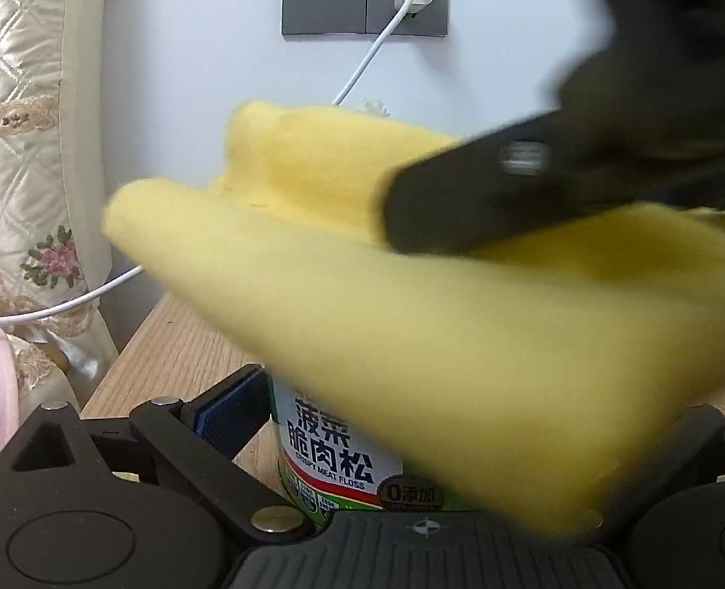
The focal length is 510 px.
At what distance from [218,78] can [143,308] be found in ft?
0.775

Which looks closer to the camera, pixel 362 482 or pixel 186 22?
pixel 362 482

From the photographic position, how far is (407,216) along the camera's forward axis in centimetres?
7.3

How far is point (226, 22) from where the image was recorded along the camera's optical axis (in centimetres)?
41.4

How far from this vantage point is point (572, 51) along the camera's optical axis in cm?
45.1

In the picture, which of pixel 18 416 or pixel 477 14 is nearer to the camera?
pixel 18 416

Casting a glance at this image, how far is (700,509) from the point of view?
0.054 metres

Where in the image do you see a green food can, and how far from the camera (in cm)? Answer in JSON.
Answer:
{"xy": [333, 463], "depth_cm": 10.4}

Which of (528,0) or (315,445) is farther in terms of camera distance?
(528,0)

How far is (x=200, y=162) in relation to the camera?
45.6 cm

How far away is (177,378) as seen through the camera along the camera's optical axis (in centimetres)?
20.9

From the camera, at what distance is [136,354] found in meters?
0.231

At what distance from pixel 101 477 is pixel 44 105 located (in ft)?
1.198

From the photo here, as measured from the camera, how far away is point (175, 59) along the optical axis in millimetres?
420

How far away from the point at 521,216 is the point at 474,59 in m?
0.452

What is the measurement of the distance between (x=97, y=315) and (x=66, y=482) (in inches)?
15.08

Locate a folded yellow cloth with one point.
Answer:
(464, 340)

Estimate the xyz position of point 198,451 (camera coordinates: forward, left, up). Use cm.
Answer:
(8.2, 2.9, -2.7)

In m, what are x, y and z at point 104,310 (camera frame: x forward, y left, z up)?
(0.455, 0.255, -0.020)
